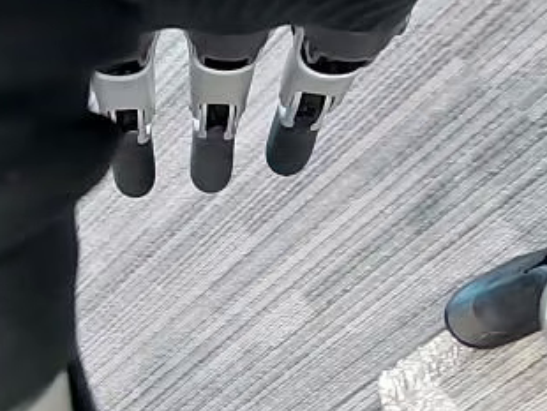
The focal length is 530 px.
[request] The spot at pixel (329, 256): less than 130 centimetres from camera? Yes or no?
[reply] Yes.
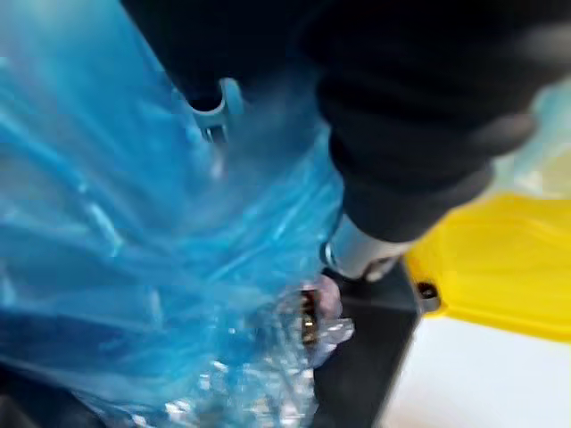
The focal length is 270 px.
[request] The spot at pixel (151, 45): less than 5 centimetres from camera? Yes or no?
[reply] No.
